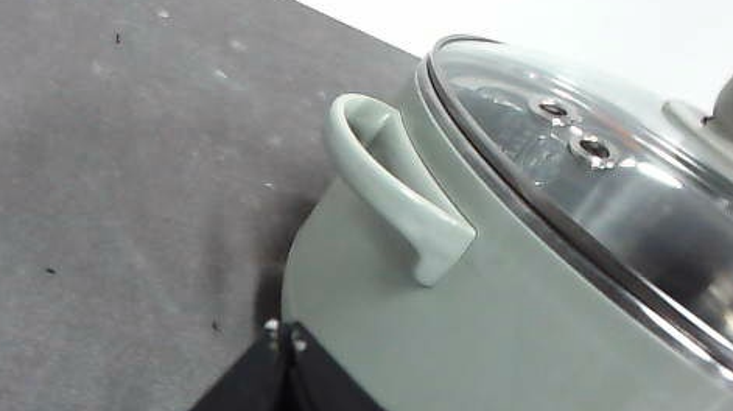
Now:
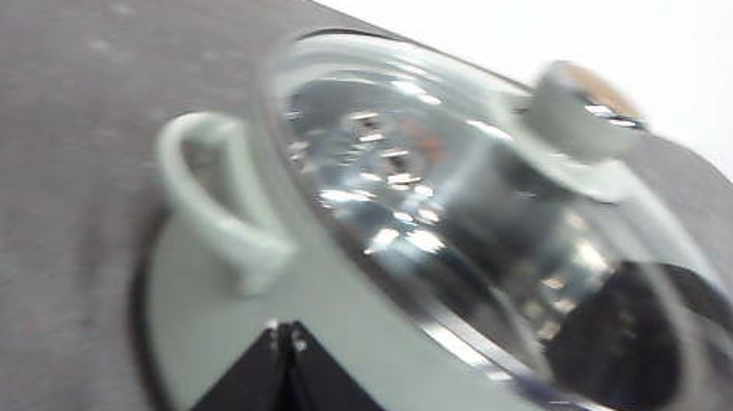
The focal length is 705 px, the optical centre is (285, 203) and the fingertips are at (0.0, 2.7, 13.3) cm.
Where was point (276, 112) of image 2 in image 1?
[446, 94]
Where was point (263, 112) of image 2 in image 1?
[431, 96]
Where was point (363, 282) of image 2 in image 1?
[575, 264]
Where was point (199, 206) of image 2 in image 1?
[378, 174]
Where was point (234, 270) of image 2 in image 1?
[413, 249]
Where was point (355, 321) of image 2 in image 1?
[556, 310]
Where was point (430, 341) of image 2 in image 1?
[652, 331]
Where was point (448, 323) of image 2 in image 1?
[666, 313]
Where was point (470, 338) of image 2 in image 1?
[691, 331]
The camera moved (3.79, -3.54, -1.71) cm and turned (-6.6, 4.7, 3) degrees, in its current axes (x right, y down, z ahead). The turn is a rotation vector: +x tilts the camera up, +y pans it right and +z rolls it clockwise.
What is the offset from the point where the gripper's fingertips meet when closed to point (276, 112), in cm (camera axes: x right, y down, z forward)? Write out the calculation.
Same point in image 1: (446, 94)
Lens distortion: small
Without the rotation = (446, 94) rotated by (6.6, -4.7, -3) degrees = (381, 4)
Shift in y = 4 - 112 = -108 px
Pixels from centre = 4 - 203 = -199 px
Depth = (focal length * move down - pixels from centre * move ahead) / shift = (705 * (-3.54) - (-199) * (-1.71)) / (-108) = (-2495.7 - 340.29) / (-108) = -2835.99 / (-108) = 26.3 cm
Right of the camera = (x - centre x) * depth / focal length = (276 - 285) * 26.3 / 705 = -0.3 cm
Down from the camera = (y - centre y) * depth / focal length = (112 - 203) * 26.3 / 705 = -3.4 cm
From the fingertips = (right, down, depth) - fingertips = (-0.3, -3.4, 26.3) - (0.0, 2.7, 13.3) = (-0.3, -6.1, 13.0) cm
Between the fingers? no
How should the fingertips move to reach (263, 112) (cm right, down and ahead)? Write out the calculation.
Same point in image 1: (431, 96)
Lens distortion: small
Without the rotation = (431, 96) rotated by (6.6, -4.7, -3) degrees = (366, 7)
Shift in y = 7 - 112 = -105 px
Pixels from centre = 7 - 203 = -196 px
Depth = (focal length * move down - pixels from centre * move ahead) / shift = (705 * (-3.54) - (-196) * (-1.71)) / (-105) = (-2495.7 - 335.16) / (-105) = -2830.86 / (-105) = 27.0 cm
Right of the camera = (x - centre x) * depth / focal length = (263 - 285) * 27.0 / 705 = -0.8 cm
Down from the camera = (y - centre y) * depth / focal length = (112 - 203) * 27.0 / 705 = -3.5 cm
From the fingertips = (right, down, depth) - fingertips = (-0.8, -3.5, 27.0) - (0.0, 2.7, 13.3) = (-0.8, -6.2, 13.7) cm
Between the fingers? no
